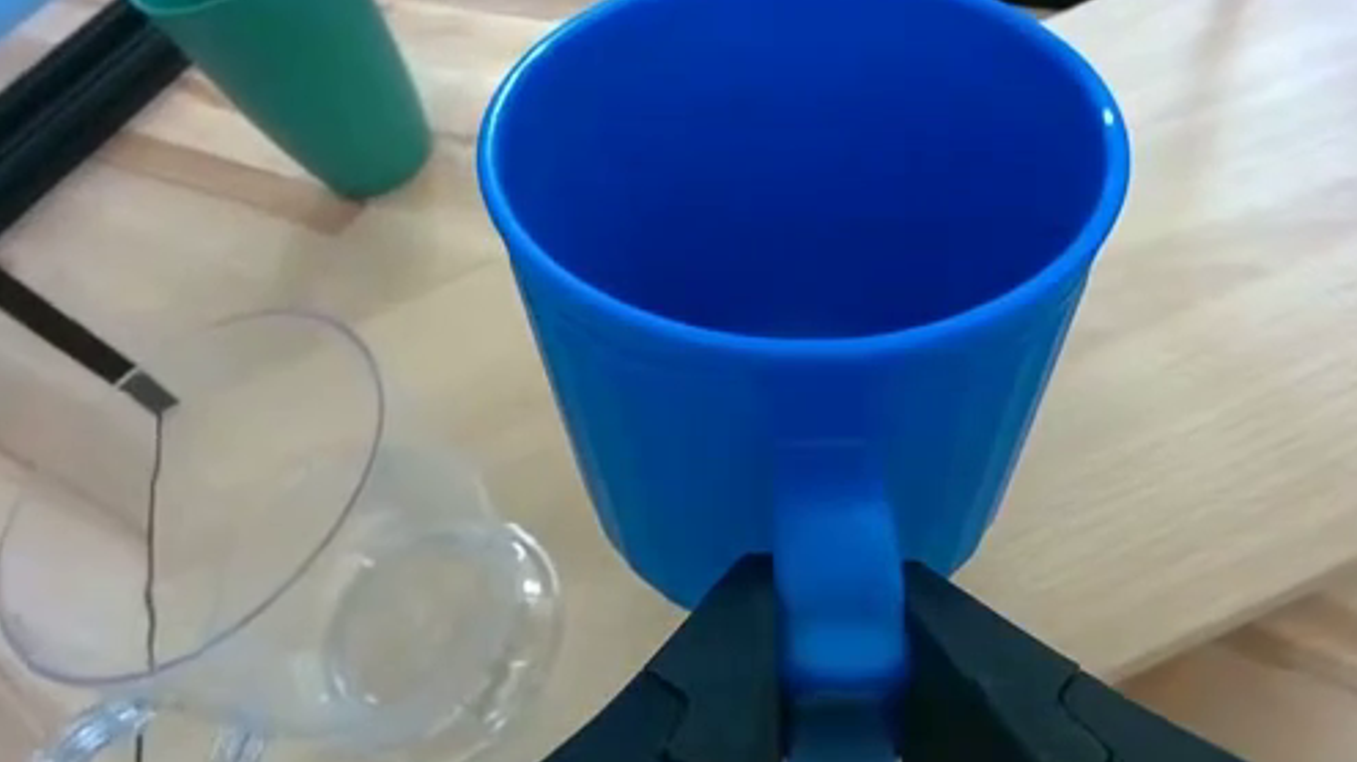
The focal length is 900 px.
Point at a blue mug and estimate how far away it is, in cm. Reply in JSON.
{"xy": [801, 160], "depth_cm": 16.5}
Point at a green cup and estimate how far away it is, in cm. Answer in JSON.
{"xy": [270, 17], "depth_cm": 31.8}
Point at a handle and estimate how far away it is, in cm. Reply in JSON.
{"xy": [837, 552], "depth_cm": 9.5}
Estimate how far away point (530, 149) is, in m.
0.13
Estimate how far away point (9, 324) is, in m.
0.41
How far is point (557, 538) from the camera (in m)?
0.23
